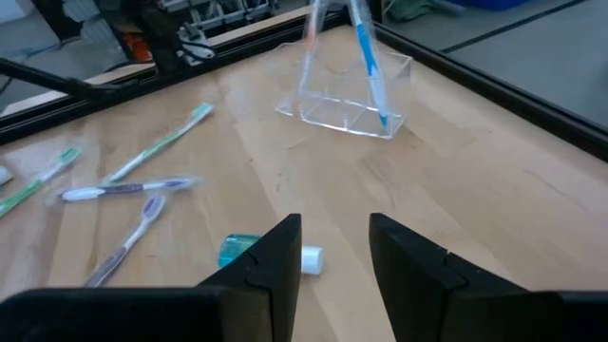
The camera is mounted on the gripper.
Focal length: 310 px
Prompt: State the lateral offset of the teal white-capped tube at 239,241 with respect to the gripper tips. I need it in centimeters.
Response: Just about 7 cm to the left.

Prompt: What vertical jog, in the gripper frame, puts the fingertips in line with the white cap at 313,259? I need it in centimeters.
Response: It's 10 cm down in the gripper's frame.

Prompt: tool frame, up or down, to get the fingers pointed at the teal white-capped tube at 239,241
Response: Go down.

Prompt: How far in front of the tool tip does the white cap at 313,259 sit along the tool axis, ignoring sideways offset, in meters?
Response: The white cap at 313,259 is 0.11 m ahead.

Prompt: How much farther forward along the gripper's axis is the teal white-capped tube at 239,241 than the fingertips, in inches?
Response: It's 5 in.

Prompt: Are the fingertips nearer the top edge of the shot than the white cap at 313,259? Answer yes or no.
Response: Yes.

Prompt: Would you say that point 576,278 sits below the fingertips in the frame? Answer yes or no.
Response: Yes.

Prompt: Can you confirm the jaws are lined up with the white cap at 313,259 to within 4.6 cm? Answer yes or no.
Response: No

